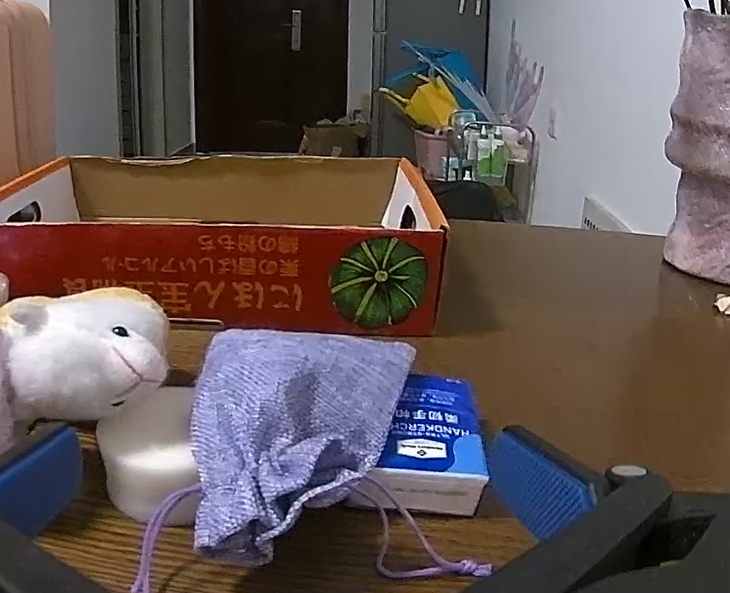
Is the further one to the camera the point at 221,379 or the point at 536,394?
the point at 536,394

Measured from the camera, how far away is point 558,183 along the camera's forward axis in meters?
1.755

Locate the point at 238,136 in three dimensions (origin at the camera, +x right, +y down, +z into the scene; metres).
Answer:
(-0.954, -1.227, 4.705)

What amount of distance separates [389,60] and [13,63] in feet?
8.324

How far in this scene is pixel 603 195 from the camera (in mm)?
1400

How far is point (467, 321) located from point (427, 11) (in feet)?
8.881

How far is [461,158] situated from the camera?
2056 mm

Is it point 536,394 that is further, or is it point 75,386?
point 536,394

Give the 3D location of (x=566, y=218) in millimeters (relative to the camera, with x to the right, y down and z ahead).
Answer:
(555, -209, 1678)

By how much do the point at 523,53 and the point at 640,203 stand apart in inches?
45.93

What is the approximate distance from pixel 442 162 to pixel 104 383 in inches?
94.63

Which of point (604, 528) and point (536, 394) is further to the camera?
point (536, 394)

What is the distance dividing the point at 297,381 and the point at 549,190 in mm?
1755

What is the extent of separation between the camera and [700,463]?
0.912 ft

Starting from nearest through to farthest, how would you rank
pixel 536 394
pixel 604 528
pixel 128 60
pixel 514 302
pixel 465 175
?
pixel 604 528 < pixel 536 394 < pixel 514 302 < pixel 465 175 < pixel 128 60

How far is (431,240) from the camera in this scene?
365 mm

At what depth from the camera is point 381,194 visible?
0.577 m

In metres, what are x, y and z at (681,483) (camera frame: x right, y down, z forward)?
(0.151, 0.087, 0.263)

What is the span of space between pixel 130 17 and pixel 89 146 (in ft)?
3.266

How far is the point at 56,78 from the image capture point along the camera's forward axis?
2.498m

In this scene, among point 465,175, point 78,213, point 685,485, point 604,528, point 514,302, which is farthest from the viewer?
point 465,175

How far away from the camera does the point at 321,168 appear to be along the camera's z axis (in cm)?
56.5

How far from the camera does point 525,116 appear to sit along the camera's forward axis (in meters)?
2.132
